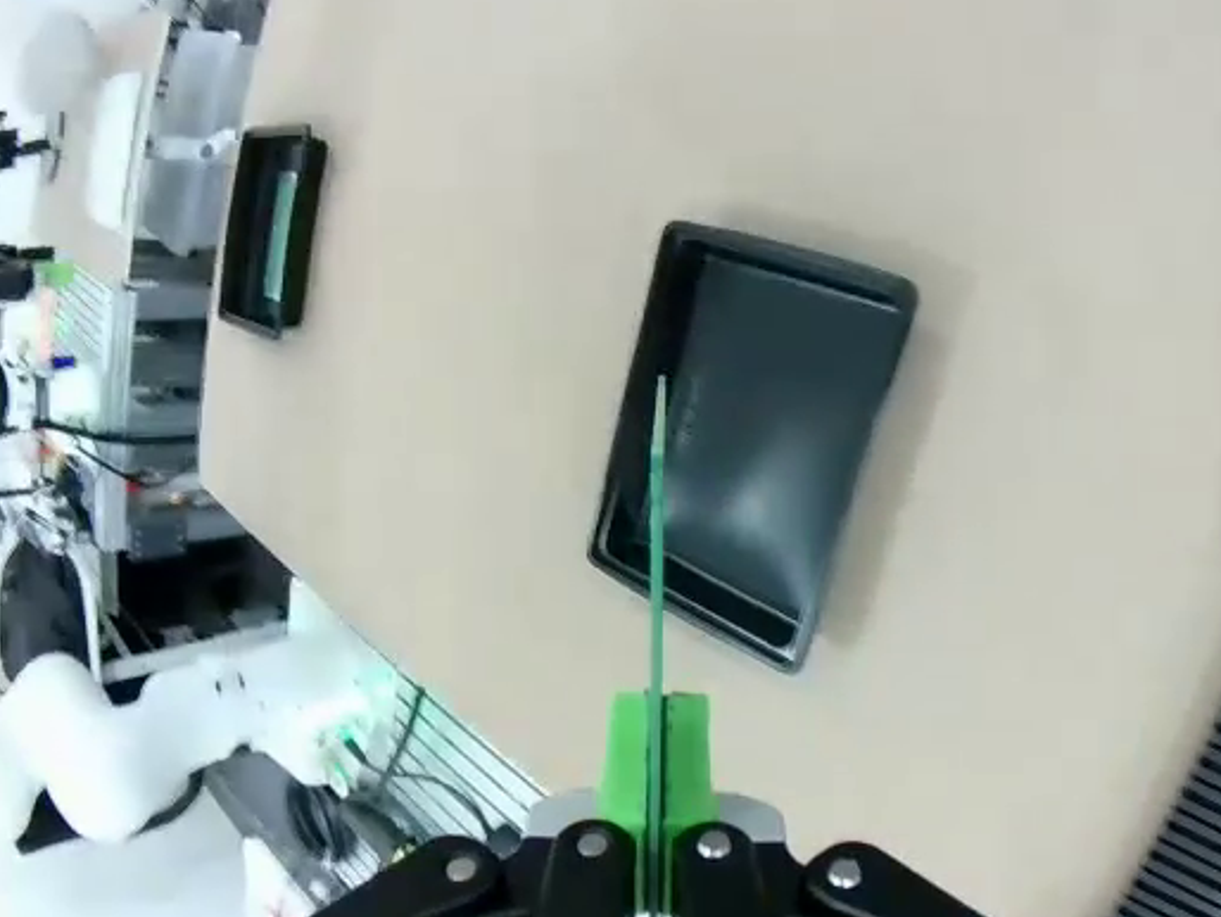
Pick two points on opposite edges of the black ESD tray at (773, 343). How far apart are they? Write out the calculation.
Actual size ≈ 19.2 cm
Opposite edges: (681, 615), (797, 248)
Size in pixels = √((797 − 681)² + (615 − 248)²) = 385 px
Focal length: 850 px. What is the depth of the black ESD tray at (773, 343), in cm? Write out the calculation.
Depth = focal length × actual size ÷ size in pixels = 850 × 19.2 ÷ 385 = 42.4 cm
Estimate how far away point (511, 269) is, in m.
0.524
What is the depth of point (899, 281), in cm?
33.9
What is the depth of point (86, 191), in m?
1.558
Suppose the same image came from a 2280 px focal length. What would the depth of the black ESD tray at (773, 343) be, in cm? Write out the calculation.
Depth = focal length × actual size ÷ size in pixels = 2280 × 19.2 ÷ 385 = 113.7 cm
